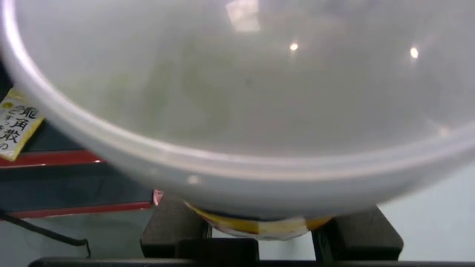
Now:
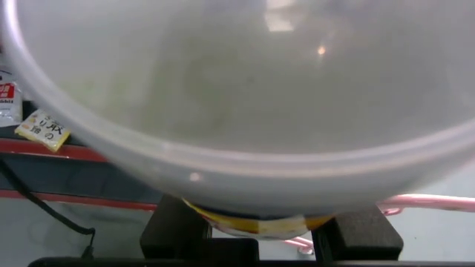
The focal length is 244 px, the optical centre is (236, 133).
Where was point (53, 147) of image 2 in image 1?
[9, 156]
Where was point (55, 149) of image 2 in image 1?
[12, 158]
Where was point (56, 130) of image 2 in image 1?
[11, 139]
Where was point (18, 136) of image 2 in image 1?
out of view
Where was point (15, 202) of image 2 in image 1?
out of view
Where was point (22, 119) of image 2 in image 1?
out of view
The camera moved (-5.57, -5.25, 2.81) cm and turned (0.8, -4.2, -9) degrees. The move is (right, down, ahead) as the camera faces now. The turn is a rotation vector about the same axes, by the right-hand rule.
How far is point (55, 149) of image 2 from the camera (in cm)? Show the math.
In image 1: (12, 158)
Lens distortion: small
Without the rotation = (12, 158) rotated by (-0.8, 4.2, 9) degrees = (41, 128)
Shift in y = 128 − 149 = -21 px
Pixels from centre = 128 − 133 = -5 px
Depth = (focal length × move down − pixels from centre × move ahead) ÷ shift = (244 × (-5.25) − (-5) × 2.81) ÷ (-21) = (-1281 − (-14.05)) ÷ (-21) = -1266.95 ÷ (-21) = 60.3 cm
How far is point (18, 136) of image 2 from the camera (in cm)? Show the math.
In image 1: out of view, so can't triangulate
Estimated depth ≈ 63.5 cm
